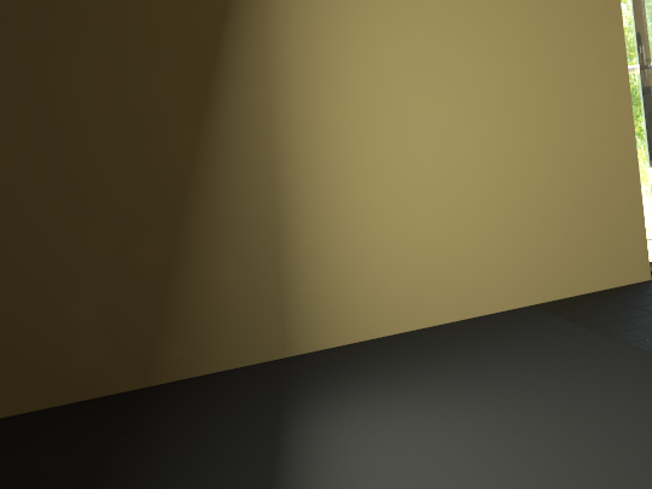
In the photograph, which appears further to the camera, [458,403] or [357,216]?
[357,216]

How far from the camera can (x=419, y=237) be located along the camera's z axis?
470 centimetres

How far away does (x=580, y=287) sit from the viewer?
16.1ft

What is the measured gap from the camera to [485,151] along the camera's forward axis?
473 cm

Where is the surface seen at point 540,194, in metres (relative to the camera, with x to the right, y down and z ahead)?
(0.98, -0.22, 4.81)

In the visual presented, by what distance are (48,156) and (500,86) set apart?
193 cm

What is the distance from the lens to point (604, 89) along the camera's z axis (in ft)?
15.9

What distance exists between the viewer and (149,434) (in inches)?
152

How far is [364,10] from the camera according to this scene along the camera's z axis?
4529mm

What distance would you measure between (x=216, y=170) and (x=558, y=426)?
6.18ft

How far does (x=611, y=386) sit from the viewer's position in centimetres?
354

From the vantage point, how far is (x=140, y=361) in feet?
14.7

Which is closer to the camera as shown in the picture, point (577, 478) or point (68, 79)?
point (577, 478)

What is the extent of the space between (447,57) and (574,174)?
817mm

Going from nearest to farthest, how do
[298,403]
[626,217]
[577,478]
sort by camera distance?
[577,478], [298,403], [626,217]

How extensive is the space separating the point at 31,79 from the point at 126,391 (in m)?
1.30

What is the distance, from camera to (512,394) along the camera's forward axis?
11.9 ft

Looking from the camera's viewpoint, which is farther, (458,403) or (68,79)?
(68,79)

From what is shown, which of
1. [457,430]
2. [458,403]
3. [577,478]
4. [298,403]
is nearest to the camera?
[577,478]

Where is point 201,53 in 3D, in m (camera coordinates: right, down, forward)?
(-0.50, -0.78, 4.39)

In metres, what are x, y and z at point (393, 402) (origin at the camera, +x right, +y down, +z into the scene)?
(0.24, 0.55, 3.76)

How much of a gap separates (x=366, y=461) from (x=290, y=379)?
1070 mm

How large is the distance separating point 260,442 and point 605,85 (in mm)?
2395
